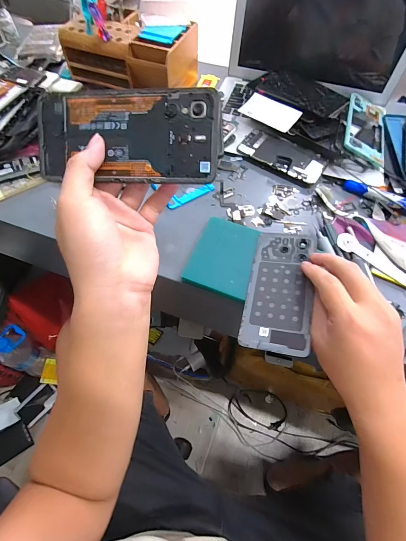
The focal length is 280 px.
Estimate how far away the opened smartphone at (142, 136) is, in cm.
23.8
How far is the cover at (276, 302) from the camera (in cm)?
32.9
